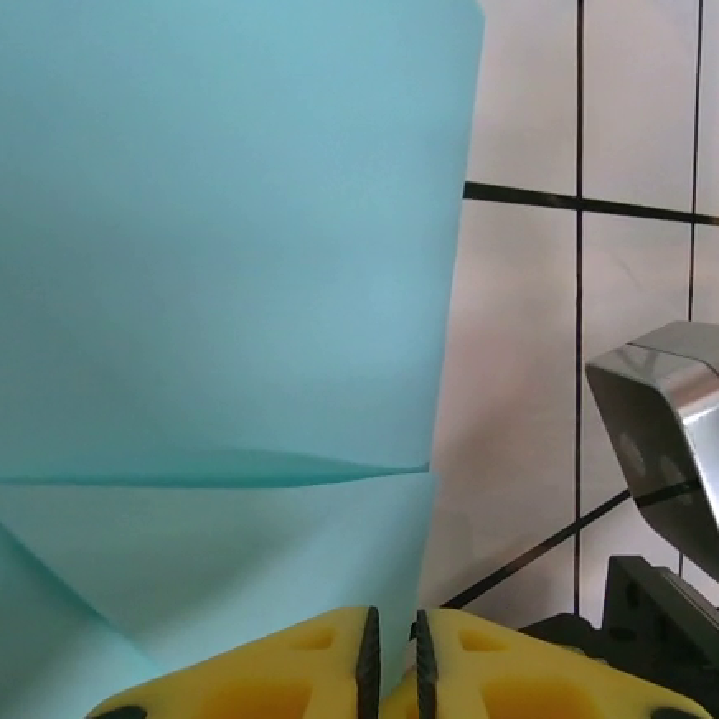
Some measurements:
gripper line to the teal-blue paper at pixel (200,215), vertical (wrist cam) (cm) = 5.3 up
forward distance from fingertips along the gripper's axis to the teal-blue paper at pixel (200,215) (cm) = 3.6
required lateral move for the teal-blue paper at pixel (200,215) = left
